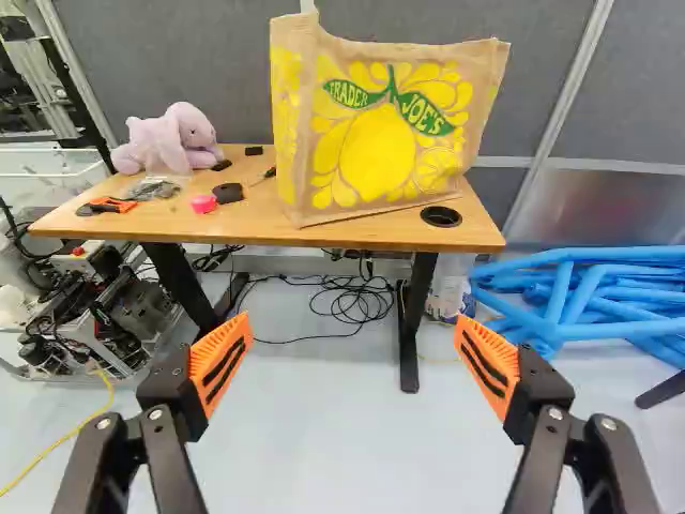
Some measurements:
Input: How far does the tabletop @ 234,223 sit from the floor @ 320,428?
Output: Approx. 75.4 cm.
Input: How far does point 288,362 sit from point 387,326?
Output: Approx. 48.0 cm.
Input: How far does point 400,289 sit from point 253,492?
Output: Approx. 98.1 cm.
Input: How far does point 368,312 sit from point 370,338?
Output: Approx. 15.3 cm.
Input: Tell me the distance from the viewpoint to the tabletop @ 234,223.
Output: Approx. 56.9 cm.
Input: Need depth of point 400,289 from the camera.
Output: Approx. 134.5 cm.
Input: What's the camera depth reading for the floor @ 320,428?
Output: Approx. 89.4 cm.
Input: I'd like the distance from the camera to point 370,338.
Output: Approx. 117.3 cm.
